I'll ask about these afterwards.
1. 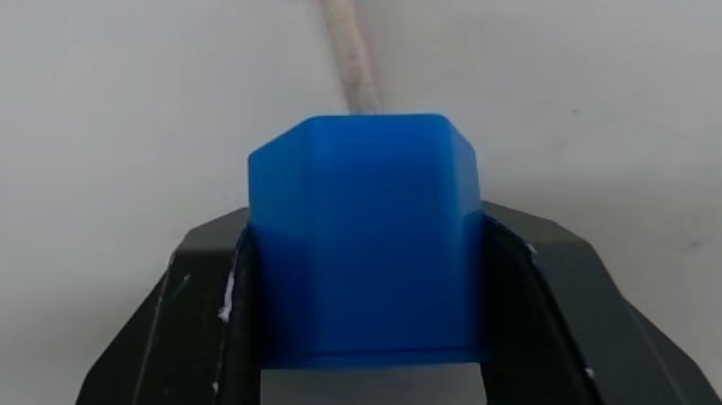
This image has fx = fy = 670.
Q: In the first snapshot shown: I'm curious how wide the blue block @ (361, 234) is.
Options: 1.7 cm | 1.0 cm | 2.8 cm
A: 2.8 cm
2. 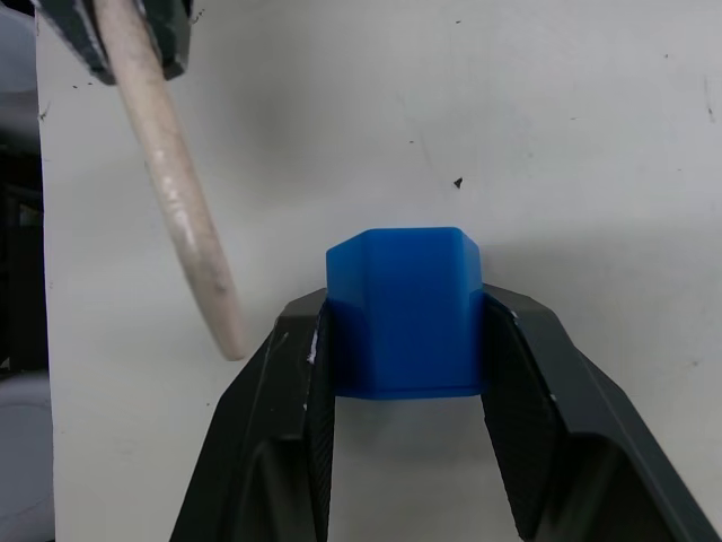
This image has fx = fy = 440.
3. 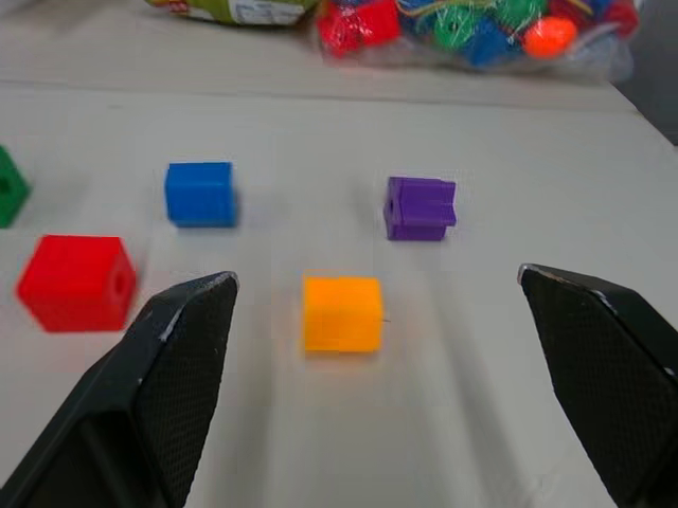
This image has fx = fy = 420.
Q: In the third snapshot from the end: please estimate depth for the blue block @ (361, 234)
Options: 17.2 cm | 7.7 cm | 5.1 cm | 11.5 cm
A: 7.7 cm
